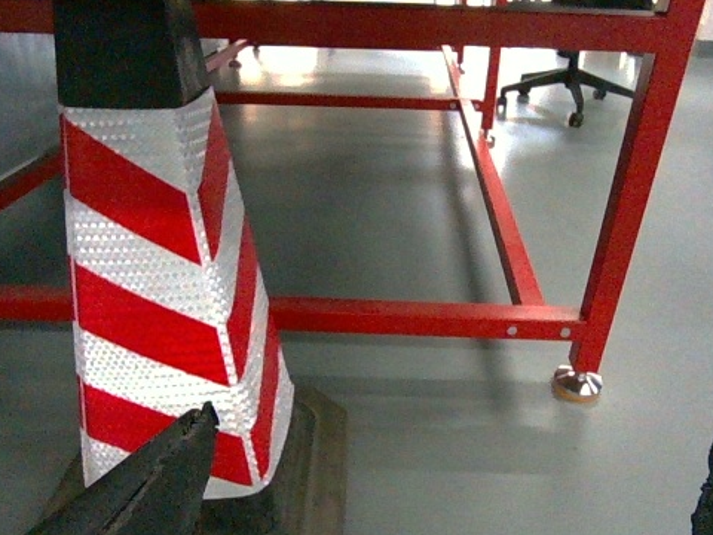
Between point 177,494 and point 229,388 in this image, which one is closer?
point 177,494

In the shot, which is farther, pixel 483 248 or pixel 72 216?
pixel 483 248

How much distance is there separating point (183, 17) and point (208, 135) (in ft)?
0.324

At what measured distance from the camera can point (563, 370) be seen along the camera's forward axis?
3.079ft

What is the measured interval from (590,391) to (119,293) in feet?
2.301

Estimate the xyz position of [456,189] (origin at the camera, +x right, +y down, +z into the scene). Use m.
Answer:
(0.283, -0.218, 1.667)

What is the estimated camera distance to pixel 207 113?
545 mm

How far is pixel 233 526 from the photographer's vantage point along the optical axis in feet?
2.188

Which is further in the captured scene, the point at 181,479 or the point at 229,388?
the point at 229,388

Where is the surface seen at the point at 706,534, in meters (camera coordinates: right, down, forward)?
(0.064, 0.049, 0.103)

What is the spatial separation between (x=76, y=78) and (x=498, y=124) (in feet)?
6.388

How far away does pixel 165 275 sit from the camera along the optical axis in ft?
1.788

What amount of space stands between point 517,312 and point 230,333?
465 millimetres

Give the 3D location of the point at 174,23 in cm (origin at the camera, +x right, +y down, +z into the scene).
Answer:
(-14.5, -19.6, 49.1)

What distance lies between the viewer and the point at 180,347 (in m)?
0.573

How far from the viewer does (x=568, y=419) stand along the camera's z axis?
0.878m

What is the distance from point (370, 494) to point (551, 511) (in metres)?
0.235

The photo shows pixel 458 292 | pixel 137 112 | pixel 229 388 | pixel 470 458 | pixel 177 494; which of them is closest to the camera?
pixel 177 494

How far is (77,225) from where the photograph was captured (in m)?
0.529

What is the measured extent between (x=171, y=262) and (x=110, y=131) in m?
0.119

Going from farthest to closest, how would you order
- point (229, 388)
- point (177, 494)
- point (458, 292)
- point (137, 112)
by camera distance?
point (458, 292) → point (229, 388) → point (137, 112) → point (177, 494)

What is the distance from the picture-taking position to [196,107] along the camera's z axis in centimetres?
52.6

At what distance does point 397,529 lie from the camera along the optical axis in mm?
722
